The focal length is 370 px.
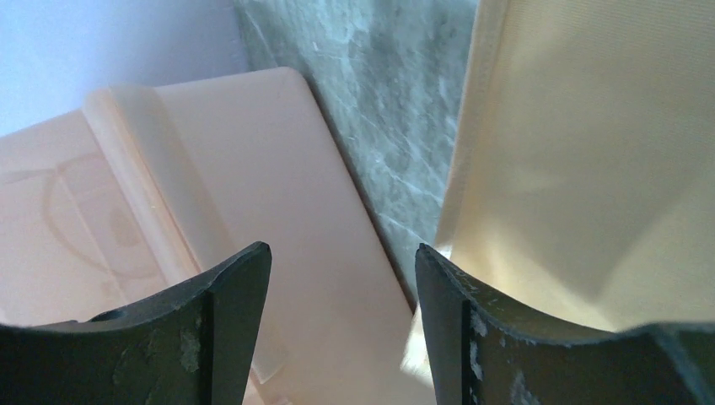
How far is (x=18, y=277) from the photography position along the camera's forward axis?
157 millimetres

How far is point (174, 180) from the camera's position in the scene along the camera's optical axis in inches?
6.96

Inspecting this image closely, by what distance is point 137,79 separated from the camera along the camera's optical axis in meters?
0.294

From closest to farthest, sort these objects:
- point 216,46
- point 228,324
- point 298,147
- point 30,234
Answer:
point 228,324, point 30,234, point 298,147, point 216,46

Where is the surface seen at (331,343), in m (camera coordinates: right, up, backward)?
(-0.014, -0.077, -0.203)

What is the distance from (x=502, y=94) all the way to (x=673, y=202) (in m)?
0.056

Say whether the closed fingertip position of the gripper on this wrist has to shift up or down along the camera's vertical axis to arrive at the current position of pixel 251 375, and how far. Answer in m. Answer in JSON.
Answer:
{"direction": "down", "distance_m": 0.065}

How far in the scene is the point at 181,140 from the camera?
0.183 metres

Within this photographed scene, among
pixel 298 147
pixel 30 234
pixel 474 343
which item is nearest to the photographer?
pixel 474 343

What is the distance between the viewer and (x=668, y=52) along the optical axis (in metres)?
0.081

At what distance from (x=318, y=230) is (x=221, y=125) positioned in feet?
0.258

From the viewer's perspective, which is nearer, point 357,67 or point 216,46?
point 357,67

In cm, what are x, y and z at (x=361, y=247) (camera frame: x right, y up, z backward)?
(0.3, -2.7, -22.7)

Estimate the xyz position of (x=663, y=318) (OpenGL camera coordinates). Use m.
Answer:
(0.091, -0.034, -0.107)

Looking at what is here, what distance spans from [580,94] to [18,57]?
13.15 inches

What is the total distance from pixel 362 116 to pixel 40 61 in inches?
9.33

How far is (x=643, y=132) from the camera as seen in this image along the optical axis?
0.299 feet

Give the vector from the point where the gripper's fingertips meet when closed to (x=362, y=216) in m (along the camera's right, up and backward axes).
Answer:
(0.010, 0.010, -0.082)

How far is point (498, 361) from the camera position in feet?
0.206

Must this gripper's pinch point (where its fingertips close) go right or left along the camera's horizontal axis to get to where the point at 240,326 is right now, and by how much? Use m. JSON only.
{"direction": "left", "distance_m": 0.030}

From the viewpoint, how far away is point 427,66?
0.474 feet

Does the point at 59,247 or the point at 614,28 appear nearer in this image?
the point at 614,28

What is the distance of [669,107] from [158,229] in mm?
193

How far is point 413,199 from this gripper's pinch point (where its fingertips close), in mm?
60

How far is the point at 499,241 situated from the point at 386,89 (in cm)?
8.6

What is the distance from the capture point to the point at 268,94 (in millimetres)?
213

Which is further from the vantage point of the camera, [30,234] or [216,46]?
[216,46]
